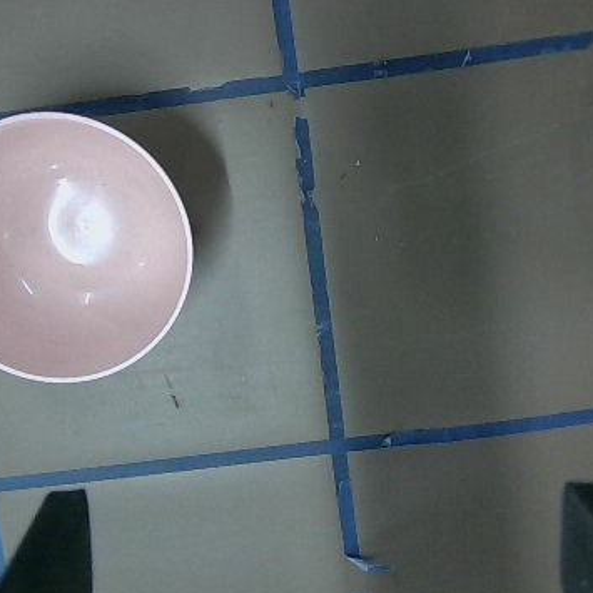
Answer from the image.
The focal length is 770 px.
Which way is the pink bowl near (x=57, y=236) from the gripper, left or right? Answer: Should be left.
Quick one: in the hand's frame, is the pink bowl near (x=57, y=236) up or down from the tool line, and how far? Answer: Looks like 2.0 centimetres up.
